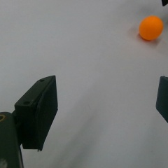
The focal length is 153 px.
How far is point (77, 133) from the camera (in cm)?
16.0
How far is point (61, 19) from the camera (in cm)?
27.5
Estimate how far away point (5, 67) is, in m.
0.195
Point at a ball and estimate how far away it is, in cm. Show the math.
Location: (151, 28)
Opposite edges: (140, 22), (160, 33)
Size in the image = √((160 − 140)² + (33 − 22)²) = 23 px
Actual size ≈ 3.9 cm
Depth = focal length × actual size ÷ size in the image = 153 × 3.9 ÷ 23 = 25.9 cm
